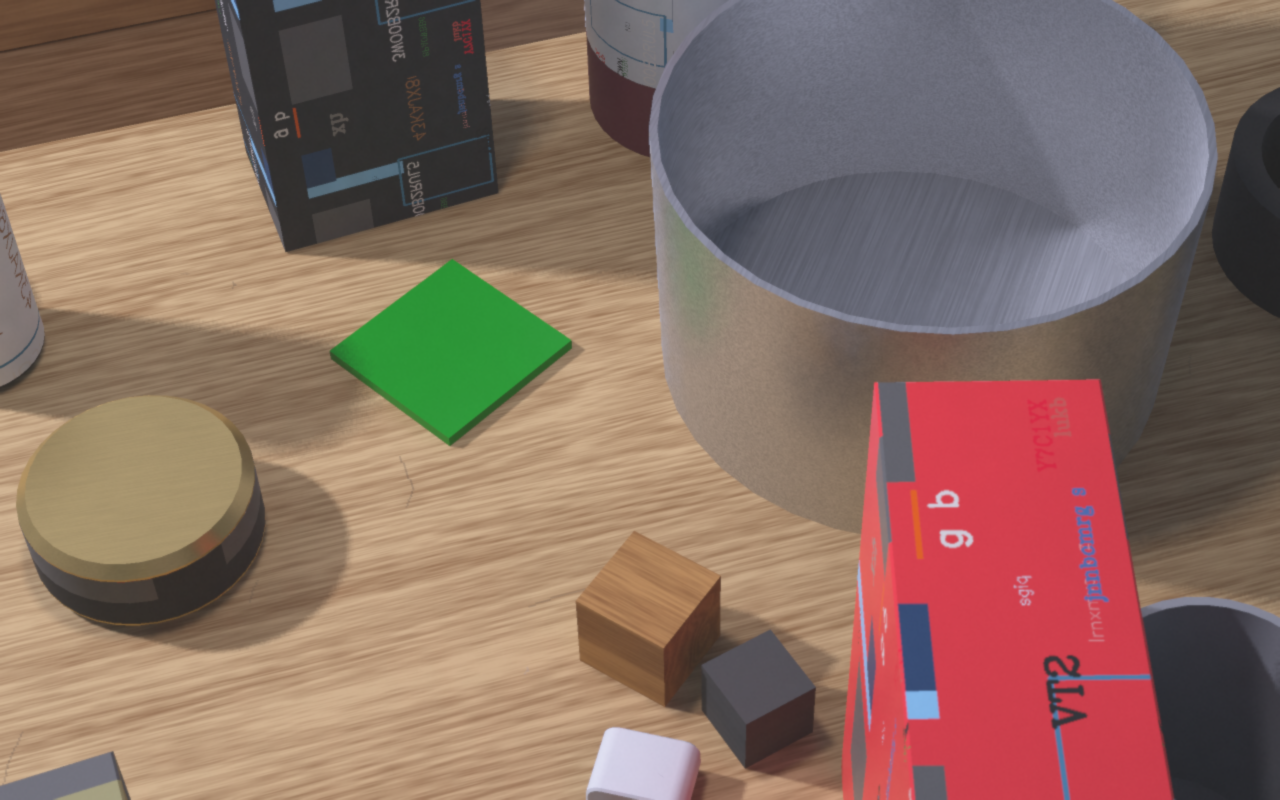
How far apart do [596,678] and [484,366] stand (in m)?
0.15

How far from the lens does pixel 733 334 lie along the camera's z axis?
2.586 ft

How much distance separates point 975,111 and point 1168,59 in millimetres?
107

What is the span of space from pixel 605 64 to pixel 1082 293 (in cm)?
21.8

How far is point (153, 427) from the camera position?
828 mm

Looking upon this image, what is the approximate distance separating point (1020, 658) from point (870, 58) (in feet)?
1.32

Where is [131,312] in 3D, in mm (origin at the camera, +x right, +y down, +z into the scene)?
(-204, -35, 914)

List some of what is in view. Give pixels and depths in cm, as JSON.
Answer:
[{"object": "can", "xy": [141, 509], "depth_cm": 80.3}, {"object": "tile", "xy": [451, 351], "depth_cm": 88.9}]

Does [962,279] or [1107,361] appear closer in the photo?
[1107,361]

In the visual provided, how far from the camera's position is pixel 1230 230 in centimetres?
90.1

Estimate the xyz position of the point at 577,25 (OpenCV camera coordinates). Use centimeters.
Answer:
(-6.2, -37.4, 227.0)

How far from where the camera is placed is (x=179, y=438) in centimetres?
82.4

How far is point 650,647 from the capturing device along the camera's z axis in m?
0.76

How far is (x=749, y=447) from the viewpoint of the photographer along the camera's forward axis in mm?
828

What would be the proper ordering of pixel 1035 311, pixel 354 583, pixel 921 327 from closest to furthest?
pixel 921 327
pixel 354 583
pixel 1035 311

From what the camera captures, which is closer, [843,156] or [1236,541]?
[1236,541]

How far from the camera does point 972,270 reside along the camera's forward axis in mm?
913

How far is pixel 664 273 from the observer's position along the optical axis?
828 mm
